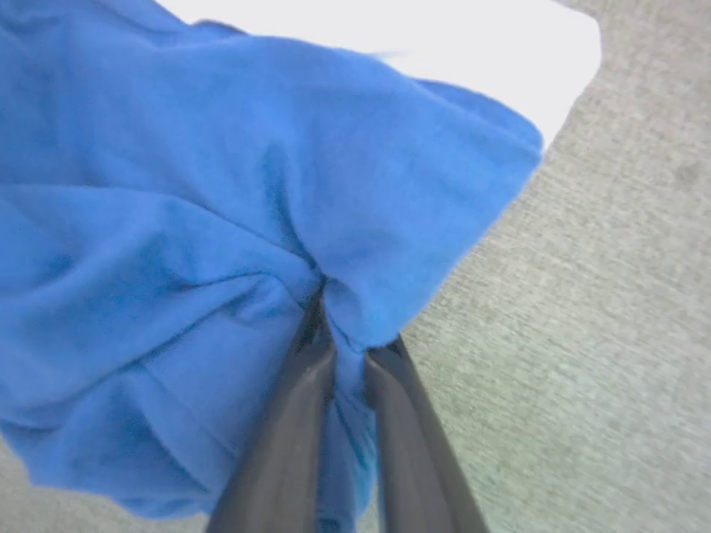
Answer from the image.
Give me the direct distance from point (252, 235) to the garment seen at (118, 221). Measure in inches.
~1.3 inches
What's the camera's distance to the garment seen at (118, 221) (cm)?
Close to 8.9 centimetres.
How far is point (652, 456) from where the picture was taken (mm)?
104 millimetres or so.
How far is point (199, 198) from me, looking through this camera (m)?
It's about 0.094 metres away.
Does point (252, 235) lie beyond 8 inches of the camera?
No
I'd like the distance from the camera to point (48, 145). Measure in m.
Estimated at 0.101 metres.
